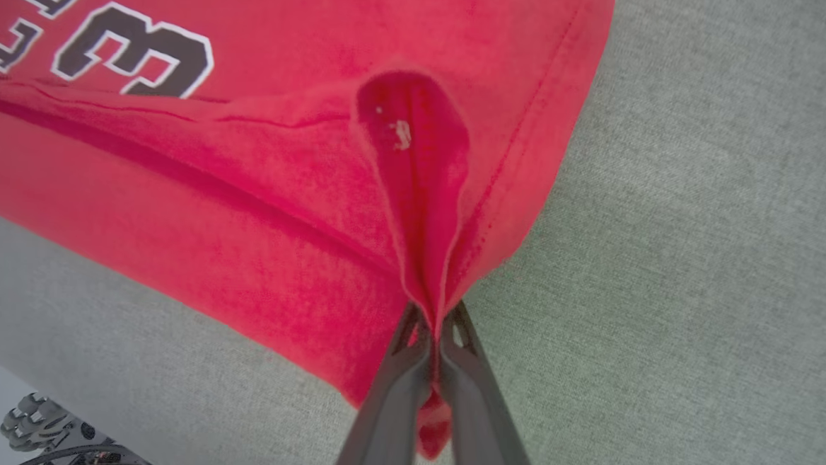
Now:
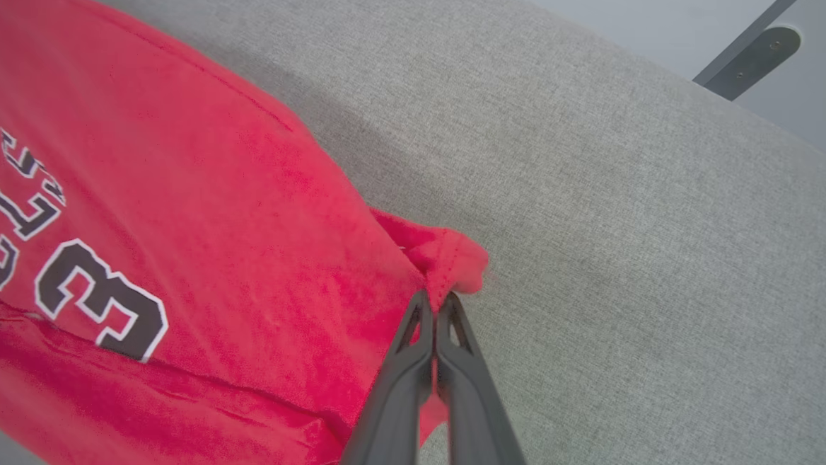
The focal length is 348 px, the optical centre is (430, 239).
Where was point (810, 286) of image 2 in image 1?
out of view
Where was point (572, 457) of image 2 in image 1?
[754, 196]
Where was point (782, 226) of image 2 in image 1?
out of view
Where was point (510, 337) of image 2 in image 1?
[659, 54]
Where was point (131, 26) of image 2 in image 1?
out of view
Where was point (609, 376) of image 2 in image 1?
[794, 91]
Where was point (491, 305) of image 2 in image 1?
[628, 16]
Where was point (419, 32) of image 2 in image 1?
out of view
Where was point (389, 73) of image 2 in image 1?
out of view
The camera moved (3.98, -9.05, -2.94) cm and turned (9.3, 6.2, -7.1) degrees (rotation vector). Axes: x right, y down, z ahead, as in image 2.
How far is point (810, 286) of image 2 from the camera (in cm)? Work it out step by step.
Same point in image 1: out of view, so can't triangulate
Estimated depth ≈ 19.4 cm
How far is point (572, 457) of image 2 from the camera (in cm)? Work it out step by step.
Same point in image 1: (754, 196)
Lens distortion: too large to triangulate
Estimated depth ≈ 17.5 cm
